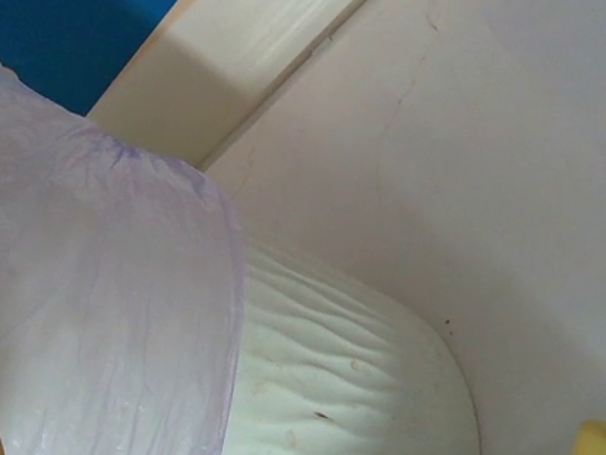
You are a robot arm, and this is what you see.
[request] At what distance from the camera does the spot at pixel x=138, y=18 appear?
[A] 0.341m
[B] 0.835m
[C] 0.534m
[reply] C
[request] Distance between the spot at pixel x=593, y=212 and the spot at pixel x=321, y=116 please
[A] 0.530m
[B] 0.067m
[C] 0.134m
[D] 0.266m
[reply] D
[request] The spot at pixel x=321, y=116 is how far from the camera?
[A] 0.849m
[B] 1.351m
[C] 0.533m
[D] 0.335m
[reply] C
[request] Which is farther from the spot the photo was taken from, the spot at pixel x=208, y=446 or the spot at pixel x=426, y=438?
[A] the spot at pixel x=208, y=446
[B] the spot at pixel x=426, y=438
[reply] B
